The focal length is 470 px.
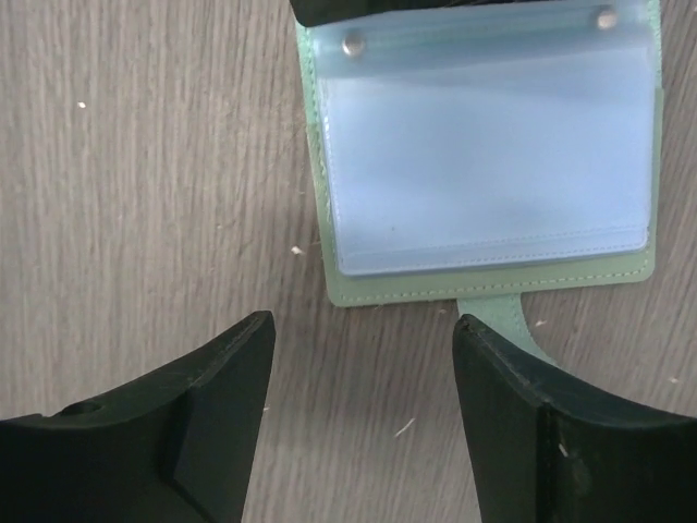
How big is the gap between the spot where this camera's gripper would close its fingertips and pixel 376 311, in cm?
1.3

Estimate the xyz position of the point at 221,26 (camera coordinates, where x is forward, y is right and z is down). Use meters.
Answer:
(0.138, -0.037, -0.068)

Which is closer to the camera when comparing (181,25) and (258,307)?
(181,25)

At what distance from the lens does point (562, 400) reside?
7.6 centimetres

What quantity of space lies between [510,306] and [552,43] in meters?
0.08

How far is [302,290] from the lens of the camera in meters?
0.16

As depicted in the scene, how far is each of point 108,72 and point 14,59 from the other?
28 mm

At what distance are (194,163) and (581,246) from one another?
0.403ft

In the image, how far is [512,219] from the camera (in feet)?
0.46

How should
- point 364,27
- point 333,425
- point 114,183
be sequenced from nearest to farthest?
1. point 364,27
2. point 114,183
3. point 333,425

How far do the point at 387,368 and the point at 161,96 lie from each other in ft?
0.37

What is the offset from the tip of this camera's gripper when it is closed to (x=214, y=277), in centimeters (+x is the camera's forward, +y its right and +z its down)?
(1.0, -4.8, -1.5)

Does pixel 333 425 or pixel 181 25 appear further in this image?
pixel 333 425

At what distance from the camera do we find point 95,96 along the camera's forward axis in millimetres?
145

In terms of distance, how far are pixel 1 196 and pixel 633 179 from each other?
0.643 ft

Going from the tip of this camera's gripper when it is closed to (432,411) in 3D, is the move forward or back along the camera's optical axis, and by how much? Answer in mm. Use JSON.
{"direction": "forward", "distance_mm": 21}

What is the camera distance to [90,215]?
155 millimetres

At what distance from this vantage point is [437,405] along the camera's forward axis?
16.9cm

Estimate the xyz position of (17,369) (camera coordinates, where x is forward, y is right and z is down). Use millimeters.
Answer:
(171, -117, 39)

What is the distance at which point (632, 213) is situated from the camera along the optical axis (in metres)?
0.14

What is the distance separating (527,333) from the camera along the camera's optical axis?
160 millimetres

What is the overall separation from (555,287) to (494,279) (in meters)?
0.02

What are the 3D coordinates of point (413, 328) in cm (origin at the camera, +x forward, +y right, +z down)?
(16.1, 2.3, 2.3)

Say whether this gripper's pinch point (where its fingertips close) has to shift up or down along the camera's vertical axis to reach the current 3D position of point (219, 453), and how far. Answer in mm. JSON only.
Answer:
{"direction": "down", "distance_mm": 20}

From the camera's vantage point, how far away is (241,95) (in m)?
0.14

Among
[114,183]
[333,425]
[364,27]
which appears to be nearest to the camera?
[364,27]
